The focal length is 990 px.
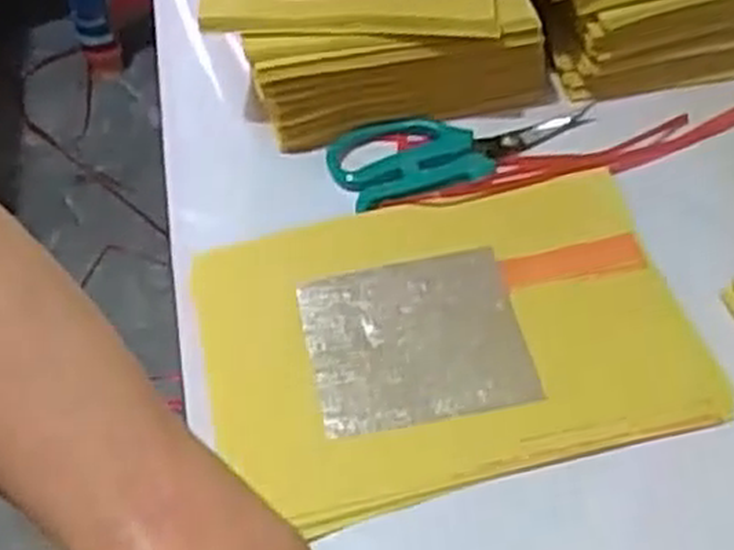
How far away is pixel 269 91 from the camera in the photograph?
53.3cm

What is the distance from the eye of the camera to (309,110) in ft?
1.800

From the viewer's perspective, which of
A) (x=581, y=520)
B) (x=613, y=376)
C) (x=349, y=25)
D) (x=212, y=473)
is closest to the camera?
(x=212, y=473)

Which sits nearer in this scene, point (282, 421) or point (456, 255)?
point (282, 421)

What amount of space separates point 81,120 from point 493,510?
5.502 ft

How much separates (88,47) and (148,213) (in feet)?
1.495

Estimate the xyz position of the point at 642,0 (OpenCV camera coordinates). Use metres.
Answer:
(0.154, -0.153, 0.546)

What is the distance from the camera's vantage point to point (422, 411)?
1.501 feet

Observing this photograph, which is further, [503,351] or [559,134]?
[559,134]

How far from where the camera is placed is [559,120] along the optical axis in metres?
0.583

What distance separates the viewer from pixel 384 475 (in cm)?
43.8

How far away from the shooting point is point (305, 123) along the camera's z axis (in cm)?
55.3

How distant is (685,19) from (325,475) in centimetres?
32.9

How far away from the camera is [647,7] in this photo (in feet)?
1.799

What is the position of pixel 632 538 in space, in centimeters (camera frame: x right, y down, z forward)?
(11.2, 11.1, 41.6)

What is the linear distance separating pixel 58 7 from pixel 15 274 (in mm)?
1847

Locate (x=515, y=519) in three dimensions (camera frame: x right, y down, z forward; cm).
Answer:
(6.4, 10.5, 42.5)

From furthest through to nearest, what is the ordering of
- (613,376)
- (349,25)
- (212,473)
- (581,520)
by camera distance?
1. (349,25)
2. (613,376)
3. (581,520)
4. (212,473)

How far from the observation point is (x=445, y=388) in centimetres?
46.4

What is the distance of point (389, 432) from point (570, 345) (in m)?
0.101

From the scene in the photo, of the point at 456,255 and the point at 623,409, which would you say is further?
the point at 456,255

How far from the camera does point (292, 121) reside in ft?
1.809

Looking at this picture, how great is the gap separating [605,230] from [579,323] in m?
0.060
